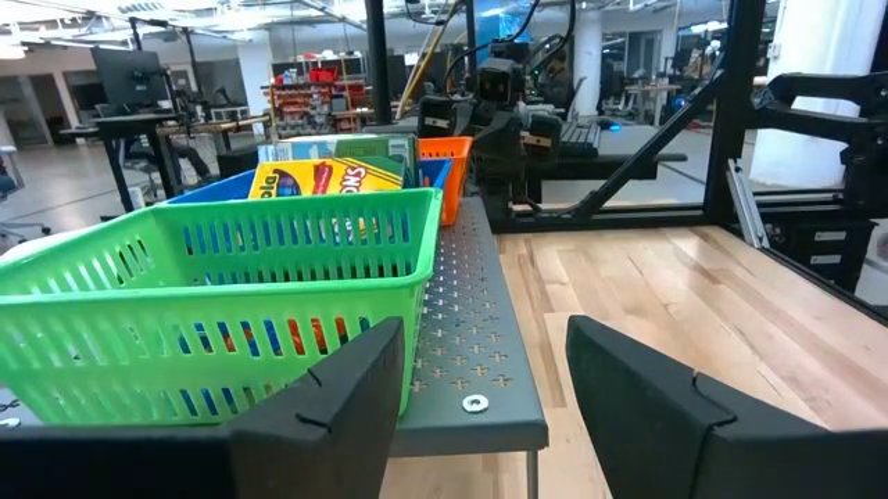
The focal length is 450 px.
1. Is the green basket @ column 171, row 313 within a radius of 7 cm around the gripper fingertips?
No
